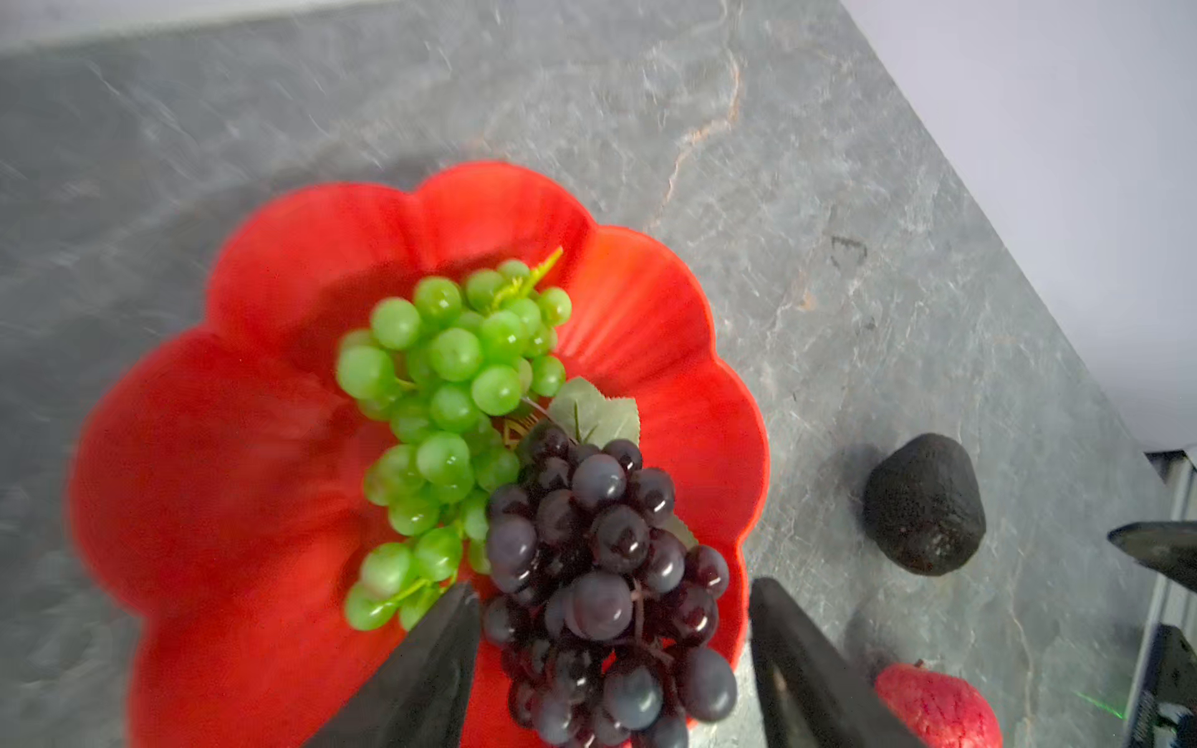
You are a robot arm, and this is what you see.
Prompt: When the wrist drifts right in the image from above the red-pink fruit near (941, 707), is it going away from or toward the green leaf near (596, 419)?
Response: away from

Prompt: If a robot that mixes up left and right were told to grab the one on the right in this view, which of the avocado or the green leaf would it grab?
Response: the green leaf

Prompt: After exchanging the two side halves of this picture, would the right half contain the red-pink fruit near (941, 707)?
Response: no

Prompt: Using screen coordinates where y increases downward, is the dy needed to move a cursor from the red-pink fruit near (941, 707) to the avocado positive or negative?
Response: negative

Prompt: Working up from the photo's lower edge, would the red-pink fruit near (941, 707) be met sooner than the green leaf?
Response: yes

